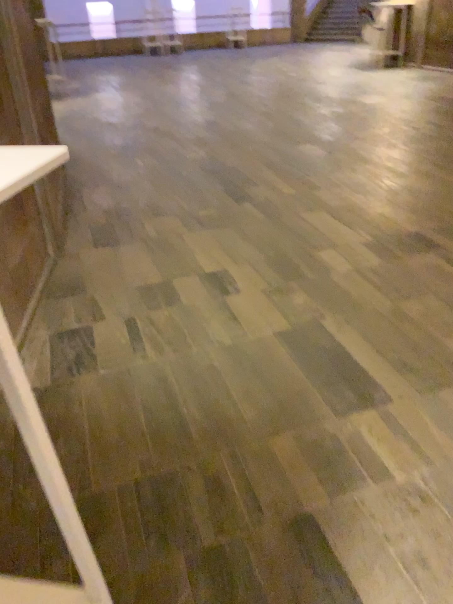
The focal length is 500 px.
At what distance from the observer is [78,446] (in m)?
1.78

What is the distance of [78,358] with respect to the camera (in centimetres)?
226

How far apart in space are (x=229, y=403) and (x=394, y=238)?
187 cm

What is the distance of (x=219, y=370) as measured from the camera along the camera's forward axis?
84.3 inches

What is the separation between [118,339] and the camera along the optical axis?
238 cm

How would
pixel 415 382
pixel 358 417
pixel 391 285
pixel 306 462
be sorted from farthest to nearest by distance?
pixel 391 285 > pixel 415 382 > pixel 358 417 > pixel 306 462

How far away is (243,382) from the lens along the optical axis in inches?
81.4

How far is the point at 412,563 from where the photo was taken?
137 centimetres

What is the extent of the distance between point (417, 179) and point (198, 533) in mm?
3713

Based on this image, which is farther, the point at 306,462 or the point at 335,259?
the point at 335,259

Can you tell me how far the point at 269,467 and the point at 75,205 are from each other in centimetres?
297

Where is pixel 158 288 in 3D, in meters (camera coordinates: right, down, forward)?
(-0.37, -0.04, 2.80)

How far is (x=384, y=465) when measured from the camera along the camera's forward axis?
5.48 ft

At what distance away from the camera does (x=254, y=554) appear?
4.64 feet

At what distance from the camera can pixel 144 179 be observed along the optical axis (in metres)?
4.61

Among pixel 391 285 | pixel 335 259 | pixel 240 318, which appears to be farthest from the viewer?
pixel 335 259

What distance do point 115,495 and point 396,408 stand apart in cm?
106

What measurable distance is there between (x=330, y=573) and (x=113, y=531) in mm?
637

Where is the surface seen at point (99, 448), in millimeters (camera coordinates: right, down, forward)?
(-446, 539, 1780)

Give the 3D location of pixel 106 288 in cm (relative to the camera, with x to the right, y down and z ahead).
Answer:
(-67, -4, 283)

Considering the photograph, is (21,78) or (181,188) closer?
(21,78)

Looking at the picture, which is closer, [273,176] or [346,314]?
[346,314]

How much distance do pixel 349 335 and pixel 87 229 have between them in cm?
210
